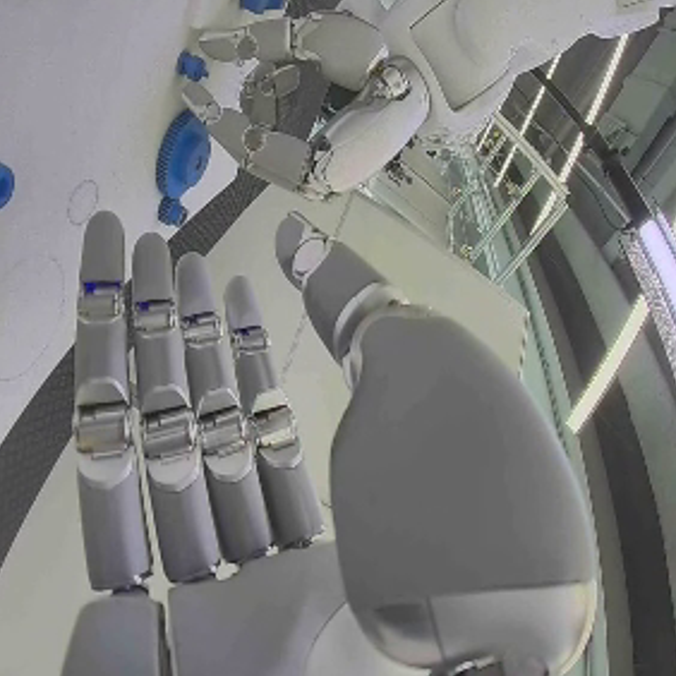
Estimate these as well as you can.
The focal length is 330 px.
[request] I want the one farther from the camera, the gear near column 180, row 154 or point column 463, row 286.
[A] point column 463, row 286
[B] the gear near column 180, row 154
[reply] A
